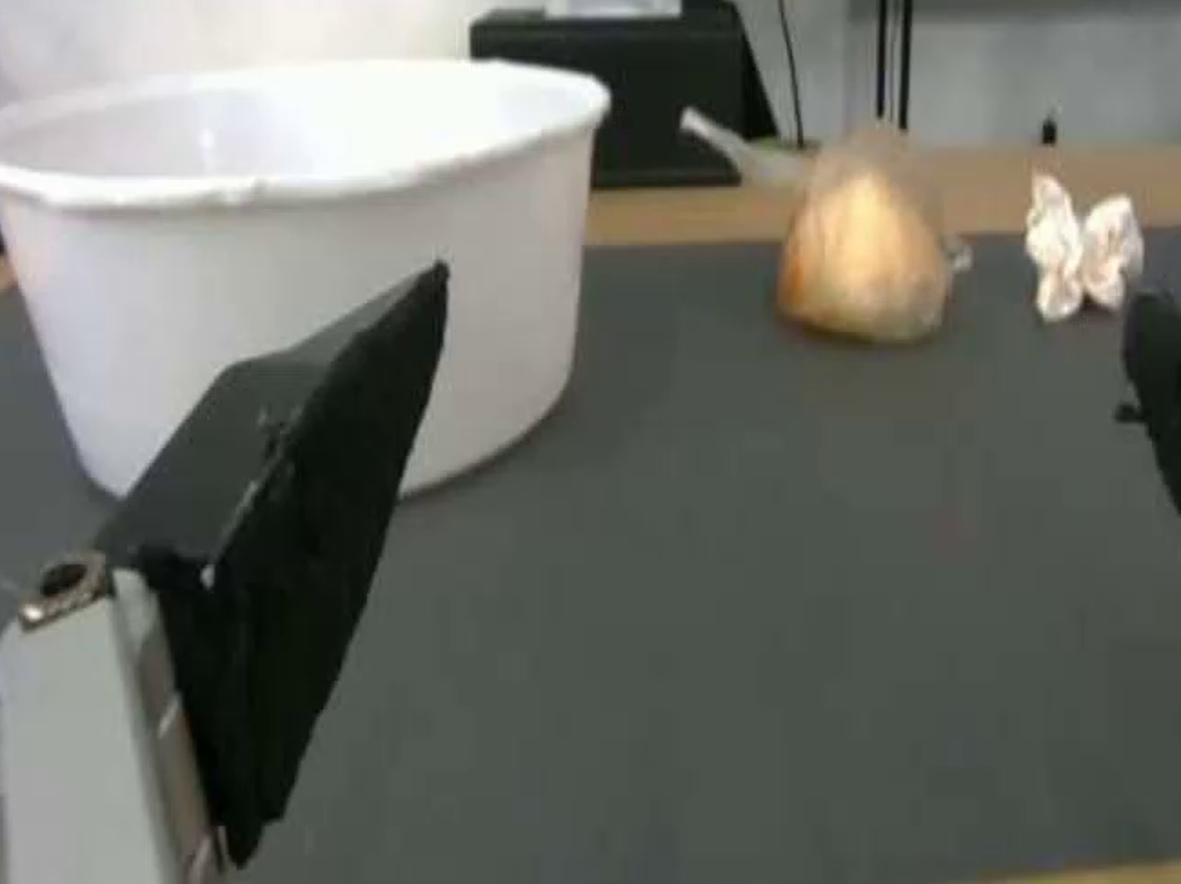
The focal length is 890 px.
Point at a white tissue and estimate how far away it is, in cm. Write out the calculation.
Position in the image: (1089, 260)
Edges: (1027, 247), (1143, 247)
Size in the image = 1143 − 1027 = 116 px
Actual size ≈ 5.7 cm
Distance from the camera = focal length × actual size ÷ size in the image = 890 × 5.7 ÷ 116 = 43.7 cm
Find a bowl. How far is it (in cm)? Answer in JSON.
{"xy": [191, 224], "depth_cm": 23.6}
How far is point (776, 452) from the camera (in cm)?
32.5
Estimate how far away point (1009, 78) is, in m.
3.157
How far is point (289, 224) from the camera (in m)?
0.242
